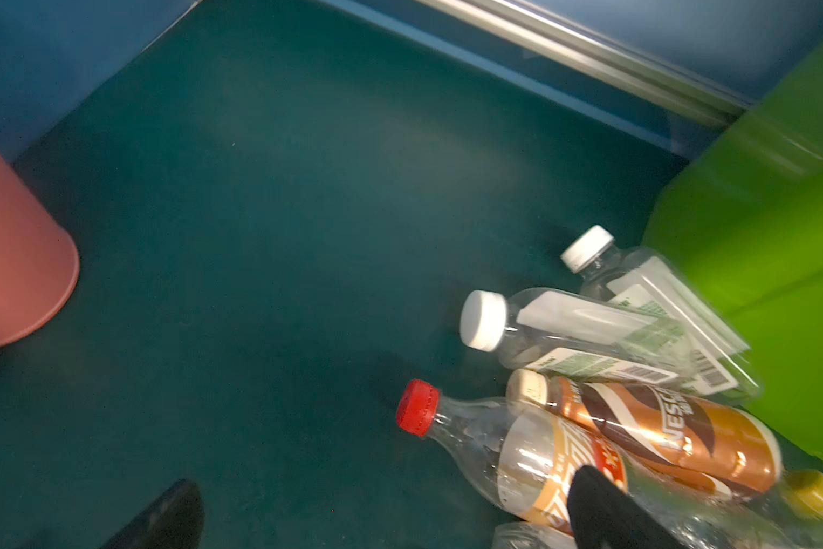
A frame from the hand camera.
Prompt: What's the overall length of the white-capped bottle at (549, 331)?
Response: 16.2 cm

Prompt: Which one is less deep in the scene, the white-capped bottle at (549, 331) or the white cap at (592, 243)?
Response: the white-capped bottle

